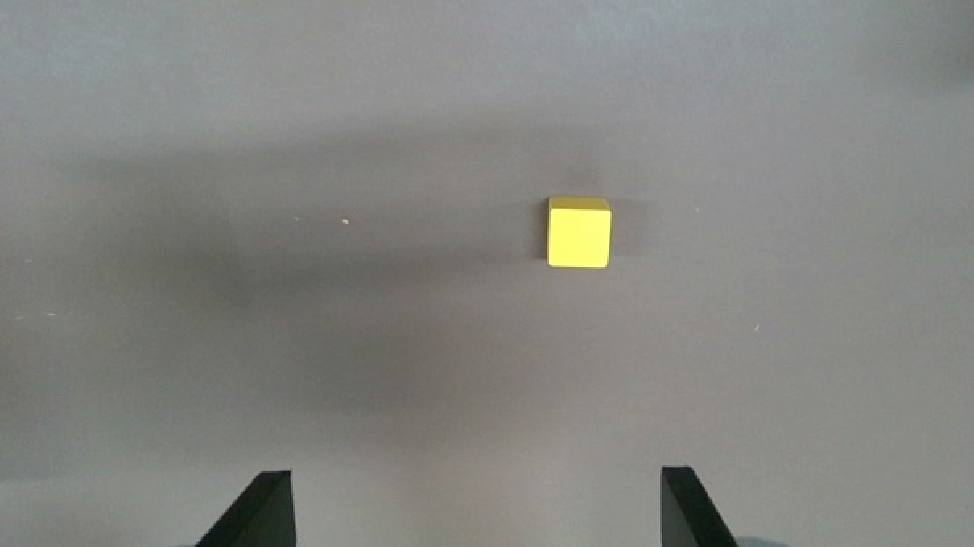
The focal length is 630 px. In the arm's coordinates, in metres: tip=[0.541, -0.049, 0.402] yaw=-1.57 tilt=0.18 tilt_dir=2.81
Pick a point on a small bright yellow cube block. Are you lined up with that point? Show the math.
Small bright yellow cube block: at (577, 219)
Spot straight below the gripper: (529, 191)
Error right in the image ≈ 0.041 m
Error up in the image ≈ -0.014 m
Image right, in the arm's axes = (cos(yaw), sin(yaw)) = (cos(-1.57), sin(-1.57)) = (0.001, -1.000)
Image up, in the arm's axes = (-sin(yaw), cos(yaw)) = (1.000, 0.001)
Move = error right × image right + error up × image up = 0.041 × (0.001, -1.000) + (-0.014) × (1.000, 0.001) = (-0.014, -0.041) m
Target = tip + move = (0.541, -0.049) + (-0.014, -0.041) = (0.527, -0.090) m
Distance to move = √((-0.014)² + (-0.041)²) = 0.043 m
Lined up (within 0.02 m)? 0.043 ≥ 0.02, so no
